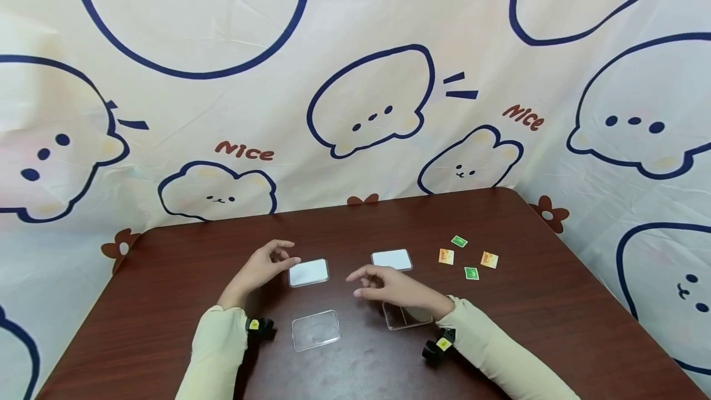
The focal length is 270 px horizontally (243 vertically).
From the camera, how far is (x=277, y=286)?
530 mm

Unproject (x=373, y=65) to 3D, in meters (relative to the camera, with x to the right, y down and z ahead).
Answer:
(0.020, -0.254, 0.448)

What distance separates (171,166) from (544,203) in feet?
2.821

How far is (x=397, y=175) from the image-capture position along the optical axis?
661 millimetres

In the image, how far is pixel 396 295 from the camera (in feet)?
1.319

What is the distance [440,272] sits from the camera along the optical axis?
0.553 m

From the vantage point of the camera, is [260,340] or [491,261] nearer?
[260,340]

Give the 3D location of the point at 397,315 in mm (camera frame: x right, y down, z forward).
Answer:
(65, 235, 486)

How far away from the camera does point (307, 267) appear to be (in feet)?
1.837

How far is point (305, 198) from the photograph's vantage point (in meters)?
0.684

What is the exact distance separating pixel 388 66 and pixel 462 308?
452 millimetres

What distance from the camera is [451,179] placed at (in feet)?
2.318

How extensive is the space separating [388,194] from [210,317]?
47.8 centimetres

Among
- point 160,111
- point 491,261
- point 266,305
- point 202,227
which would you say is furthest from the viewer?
point 202,227

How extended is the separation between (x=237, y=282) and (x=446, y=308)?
12.95 inches

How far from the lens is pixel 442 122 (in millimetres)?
583

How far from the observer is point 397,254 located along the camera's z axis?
0.580 meters

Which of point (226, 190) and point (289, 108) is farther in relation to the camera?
point (226, 190)

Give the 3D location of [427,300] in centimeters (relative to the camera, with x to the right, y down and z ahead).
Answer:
(9.8, 16.6, 39.6)

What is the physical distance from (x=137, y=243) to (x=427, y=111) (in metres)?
0.747

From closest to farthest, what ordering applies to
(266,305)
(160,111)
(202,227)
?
1. (160,111)
2. (266,305)
3. (202,227)

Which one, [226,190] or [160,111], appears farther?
[226,190]

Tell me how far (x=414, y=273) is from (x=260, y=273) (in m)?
0.302
